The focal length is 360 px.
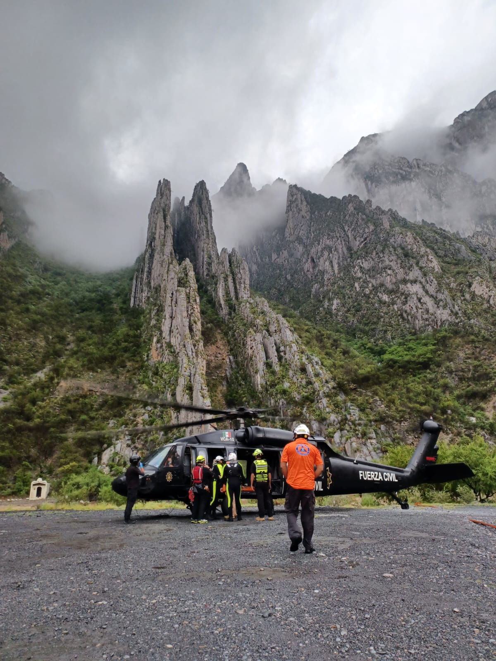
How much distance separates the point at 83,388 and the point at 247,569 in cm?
4313

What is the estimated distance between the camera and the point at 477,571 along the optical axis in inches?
150

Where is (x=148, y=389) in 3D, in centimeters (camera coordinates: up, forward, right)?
(-725, 4366, -1215)

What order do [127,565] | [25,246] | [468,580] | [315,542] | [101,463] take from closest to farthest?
[468,580]
[127,565]
[315,542]
[101,463]
[25,246]

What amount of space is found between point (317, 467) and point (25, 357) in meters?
49.4

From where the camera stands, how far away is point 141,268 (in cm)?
6681

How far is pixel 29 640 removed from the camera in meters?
2.43

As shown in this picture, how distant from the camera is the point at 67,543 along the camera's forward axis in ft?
20.0

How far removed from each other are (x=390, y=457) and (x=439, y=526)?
16.0 metres

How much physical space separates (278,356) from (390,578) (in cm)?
5026

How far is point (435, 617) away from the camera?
2.62m

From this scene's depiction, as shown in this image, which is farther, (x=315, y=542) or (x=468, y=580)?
(x=315, y=542)

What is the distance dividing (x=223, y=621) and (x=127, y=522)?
7205 millimetres

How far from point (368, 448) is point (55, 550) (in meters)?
42.8

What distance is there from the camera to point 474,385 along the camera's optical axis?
167 ft

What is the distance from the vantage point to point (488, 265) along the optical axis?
250ft

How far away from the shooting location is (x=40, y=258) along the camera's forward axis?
231ft

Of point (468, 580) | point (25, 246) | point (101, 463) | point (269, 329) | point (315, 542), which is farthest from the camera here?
point (25, 246)

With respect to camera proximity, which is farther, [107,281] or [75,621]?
[107,281]

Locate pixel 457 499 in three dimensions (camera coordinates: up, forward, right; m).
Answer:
(-7.51, 15.84, 9.28)

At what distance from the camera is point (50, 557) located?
5.05 meters

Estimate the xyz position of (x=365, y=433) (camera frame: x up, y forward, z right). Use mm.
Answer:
(-12944, 45000, 14819)

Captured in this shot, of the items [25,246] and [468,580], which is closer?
[468,580]
